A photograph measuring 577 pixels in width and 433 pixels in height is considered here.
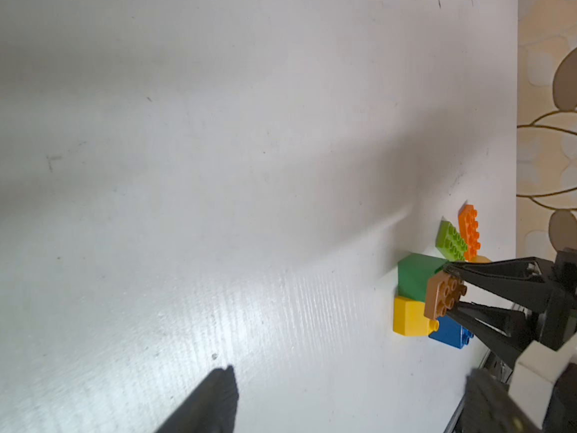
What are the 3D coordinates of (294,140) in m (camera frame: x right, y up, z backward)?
(0.005, 0.044, -0.209)

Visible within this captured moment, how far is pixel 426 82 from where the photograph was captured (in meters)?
0.312

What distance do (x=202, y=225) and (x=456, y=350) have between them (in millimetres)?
400

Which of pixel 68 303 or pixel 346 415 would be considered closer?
pixel 68 303

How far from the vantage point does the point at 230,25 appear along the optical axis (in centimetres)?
17.5

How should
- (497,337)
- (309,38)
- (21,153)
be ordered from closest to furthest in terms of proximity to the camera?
(21,153) < (309,38) < (497,337)

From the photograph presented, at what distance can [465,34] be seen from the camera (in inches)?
14.28

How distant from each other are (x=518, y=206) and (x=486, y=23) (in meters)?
0.416

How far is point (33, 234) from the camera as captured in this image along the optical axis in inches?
5.46

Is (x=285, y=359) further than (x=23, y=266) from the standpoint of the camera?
Yes

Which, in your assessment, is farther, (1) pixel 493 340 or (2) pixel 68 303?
(1) pixel 493 340

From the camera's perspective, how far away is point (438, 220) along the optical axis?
0.357 metres

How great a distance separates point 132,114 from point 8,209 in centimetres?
5.2

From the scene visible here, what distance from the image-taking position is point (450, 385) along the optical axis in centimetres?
42.2

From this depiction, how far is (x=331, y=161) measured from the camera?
0.232 meters

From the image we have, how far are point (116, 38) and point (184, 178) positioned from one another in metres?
0.059

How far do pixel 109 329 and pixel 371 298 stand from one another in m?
0.192

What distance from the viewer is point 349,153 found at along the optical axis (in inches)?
9.62

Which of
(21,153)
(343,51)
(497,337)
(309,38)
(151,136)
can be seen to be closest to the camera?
(21,153)

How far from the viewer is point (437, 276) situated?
276 millimetres

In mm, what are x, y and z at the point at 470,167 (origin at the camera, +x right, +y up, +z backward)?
(243, 61, -407)

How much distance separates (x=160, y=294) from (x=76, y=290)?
1.24 inches

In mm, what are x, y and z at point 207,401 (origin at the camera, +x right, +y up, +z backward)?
(-17, -40, -85)
